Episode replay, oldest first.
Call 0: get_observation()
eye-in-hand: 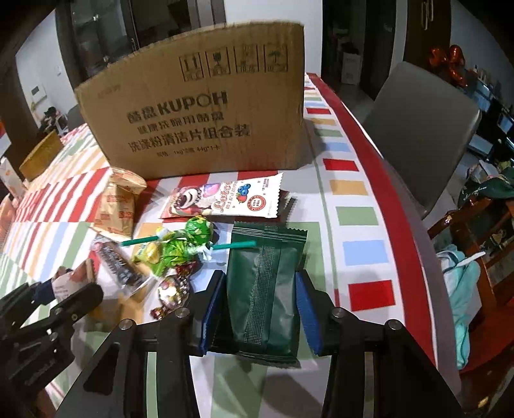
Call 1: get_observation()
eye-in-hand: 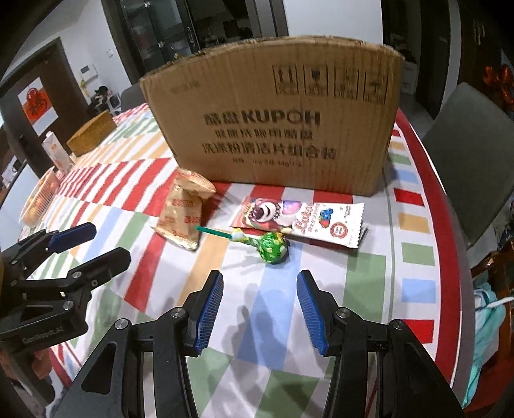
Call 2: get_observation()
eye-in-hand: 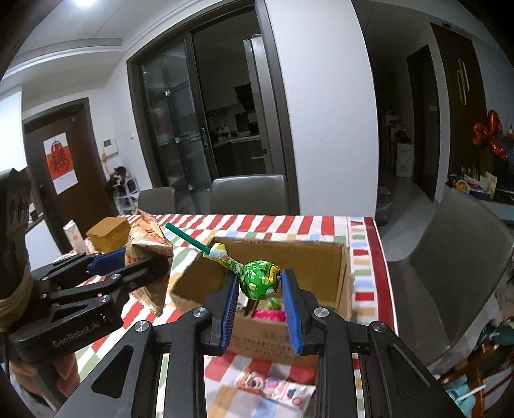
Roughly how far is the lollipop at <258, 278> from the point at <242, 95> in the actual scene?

Just about 3791 millimetres.

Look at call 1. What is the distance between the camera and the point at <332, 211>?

154 millimetres, roughly.

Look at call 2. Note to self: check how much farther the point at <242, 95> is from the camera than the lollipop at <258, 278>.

Estimated 2979 millimetres.

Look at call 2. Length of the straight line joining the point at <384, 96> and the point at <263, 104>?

It comes to 3036 millimetres.

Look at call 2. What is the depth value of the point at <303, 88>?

It's 1040 millimetres away.

